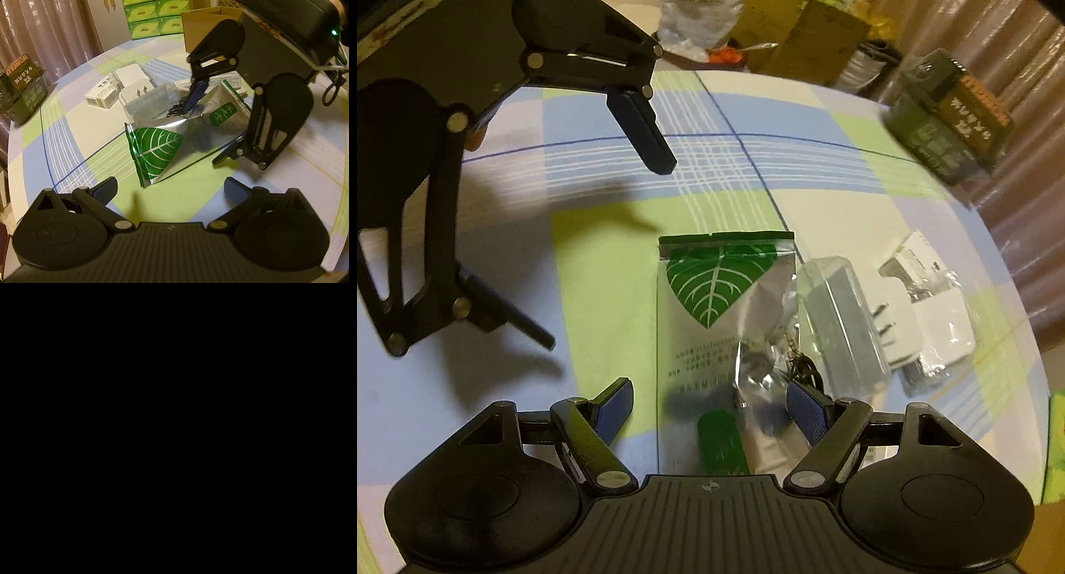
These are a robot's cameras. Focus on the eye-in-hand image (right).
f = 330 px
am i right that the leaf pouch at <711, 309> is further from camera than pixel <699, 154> No.
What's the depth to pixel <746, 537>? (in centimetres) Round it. Around 4 centimetres.
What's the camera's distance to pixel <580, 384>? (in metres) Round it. 0.16 metres.
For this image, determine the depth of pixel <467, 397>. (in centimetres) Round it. Roughly 13 centimetres from the viewpoint.
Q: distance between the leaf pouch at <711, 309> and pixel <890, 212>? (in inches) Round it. Just about 11 inches.
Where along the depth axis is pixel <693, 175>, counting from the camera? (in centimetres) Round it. Approximately 24 centimetres.
